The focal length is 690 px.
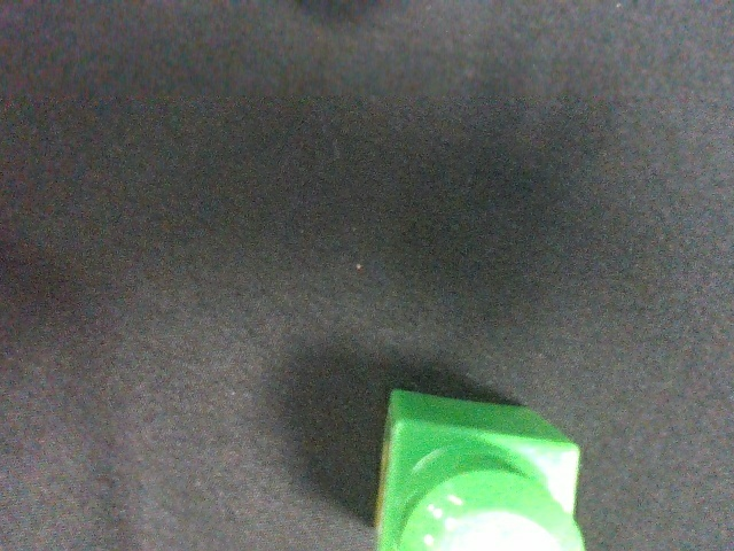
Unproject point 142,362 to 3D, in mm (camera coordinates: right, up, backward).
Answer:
(-50, -19, -157)

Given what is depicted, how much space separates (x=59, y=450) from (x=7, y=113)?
77 millimetres

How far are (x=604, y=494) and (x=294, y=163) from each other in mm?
100

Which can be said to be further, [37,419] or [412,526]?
[37,419]

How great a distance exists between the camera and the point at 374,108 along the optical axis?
15.6 cm

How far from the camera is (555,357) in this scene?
0.154 m

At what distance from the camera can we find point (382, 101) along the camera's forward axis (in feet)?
0.512

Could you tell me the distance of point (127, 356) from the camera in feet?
0.515

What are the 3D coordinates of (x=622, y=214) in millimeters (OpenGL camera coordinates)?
(56, 14, -155)

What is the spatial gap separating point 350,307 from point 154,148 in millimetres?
57

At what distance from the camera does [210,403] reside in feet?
0.513

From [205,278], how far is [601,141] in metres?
0.093

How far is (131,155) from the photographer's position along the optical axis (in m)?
0.158

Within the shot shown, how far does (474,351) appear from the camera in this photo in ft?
0.508

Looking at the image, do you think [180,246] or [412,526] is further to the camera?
[180,246]

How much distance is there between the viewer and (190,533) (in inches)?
6.14

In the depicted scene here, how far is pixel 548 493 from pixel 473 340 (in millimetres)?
56

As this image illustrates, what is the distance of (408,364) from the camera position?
15.5cm

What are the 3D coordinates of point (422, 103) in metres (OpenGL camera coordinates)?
(0.012, 0.039, -0.156)

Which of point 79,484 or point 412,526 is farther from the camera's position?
point 79,484

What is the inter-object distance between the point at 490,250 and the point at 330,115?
4.7 centimetres
